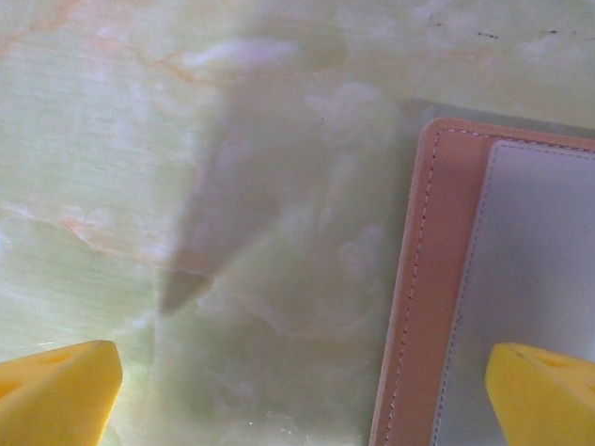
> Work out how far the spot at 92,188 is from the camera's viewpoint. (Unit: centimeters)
The spot at 92,188 sits about 10.0 cm away.
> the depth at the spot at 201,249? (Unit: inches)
4.0 in from the camera.
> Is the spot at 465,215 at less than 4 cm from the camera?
no
